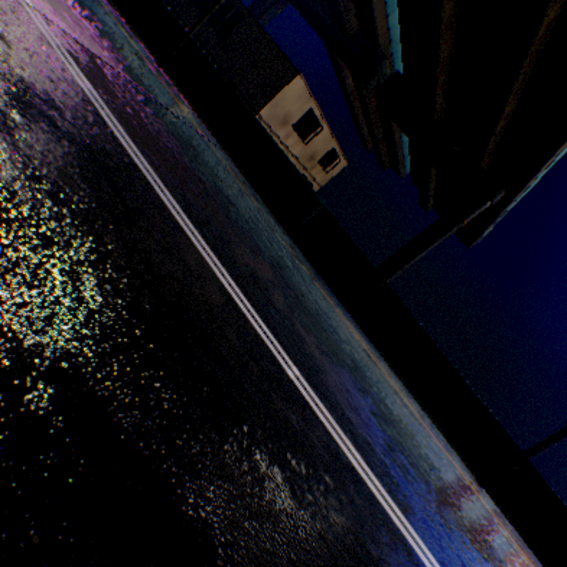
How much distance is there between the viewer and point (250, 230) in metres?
9.44

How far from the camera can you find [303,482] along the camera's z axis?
392cm

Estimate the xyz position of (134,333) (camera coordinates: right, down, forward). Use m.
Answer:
(-1.09, 0.38, 3.34)

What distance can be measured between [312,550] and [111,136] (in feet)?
17.6

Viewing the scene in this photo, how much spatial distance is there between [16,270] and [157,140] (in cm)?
583

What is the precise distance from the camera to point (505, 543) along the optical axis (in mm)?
9415

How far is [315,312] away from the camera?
9.25 meters

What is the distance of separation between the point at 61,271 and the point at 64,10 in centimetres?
807

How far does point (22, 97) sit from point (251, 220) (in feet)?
19.9

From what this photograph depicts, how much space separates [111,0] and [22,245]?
53.1ft

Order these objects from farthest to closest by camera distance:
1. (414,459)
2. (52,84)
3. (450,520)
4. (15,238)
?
(414,459) → (450,520) → (52,84) → (15,238)

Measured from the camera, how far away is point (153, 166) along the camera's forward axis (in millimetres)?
6742

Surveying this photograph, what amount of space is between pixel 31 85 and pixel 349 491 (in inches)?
212

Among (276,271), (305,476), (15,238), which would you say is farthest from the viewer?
(276,271)

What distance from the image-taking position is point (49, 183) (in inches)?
151

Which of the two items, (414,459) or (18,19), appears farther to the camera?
(414,459)

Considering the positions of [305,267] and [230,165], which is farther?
[230,165]

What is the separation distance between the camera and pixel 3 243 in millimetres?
2831

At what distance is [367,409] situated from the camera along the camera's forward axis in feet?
24.5

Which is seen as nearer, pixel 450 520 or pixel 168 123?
pixel 450 520

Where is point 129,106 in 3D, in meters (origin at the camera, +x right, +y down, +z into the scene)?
(-2.64, -3.00, 8.03)

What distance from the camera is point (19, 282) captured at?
2.70 meters

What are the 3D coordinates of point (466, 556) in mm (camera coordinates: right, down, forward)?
(2627, 3932, 6463)
